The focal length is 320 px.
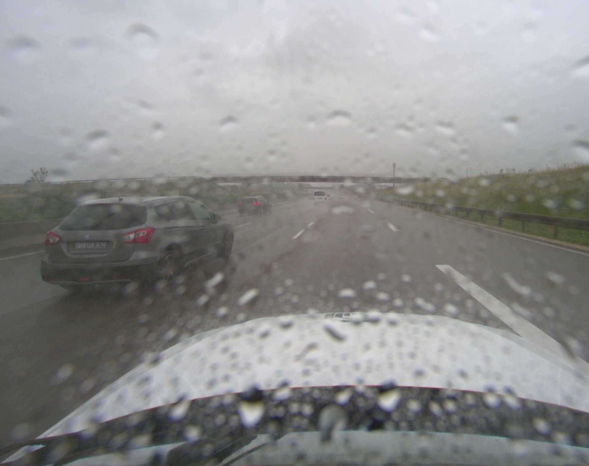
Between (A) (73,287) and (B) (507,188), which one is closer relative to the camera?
(A) (73,287)

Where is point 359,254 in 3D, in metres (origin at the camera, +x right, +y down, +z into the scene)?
(1.70, 0.52, 7.98)

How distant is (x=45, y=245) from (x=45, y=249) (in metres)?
0.04

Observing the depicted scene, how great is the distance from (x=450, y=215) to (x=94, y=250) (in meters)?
19.8

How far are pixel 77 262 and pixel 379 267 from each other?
4.82 m

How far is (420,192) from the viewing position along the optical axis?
46.0 meters

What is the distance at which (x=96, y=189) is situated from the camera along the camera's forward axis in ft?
51.4

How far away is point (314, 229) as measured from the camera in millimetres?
13811

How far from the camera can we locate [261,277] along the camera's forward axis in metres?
6.21

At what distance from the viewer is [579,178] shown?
15.0 m

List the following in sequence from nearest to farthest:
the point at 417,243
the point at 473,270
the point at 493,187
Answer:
the point at 473,270 < the point at 417,243 < the point at 493,187

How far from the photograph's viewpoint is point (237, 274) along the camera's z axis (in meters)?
6.56

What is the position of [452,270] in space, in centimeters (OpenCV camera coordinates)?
(313, 74, 598)

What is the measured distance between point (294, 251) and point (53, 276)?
18.7ft

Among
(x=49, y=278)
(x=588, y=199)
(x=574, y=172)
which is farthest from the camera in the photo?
(x=574, y=172)

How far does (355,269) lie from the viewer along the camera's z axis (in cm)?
638

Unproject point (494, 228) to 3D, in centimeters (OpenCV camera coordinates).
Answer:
(860, -15, 1248)

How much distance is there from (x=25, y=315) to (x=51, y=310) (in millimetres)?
233

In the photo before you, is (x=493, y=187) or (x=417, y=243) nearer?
(x=417, y=243)

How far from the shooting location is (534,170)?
817 inches

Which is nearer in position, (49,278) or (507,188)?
(49,278)

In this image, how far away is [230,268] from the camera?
23.1 feet

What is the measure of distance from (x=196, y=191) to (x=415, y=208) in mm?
19170
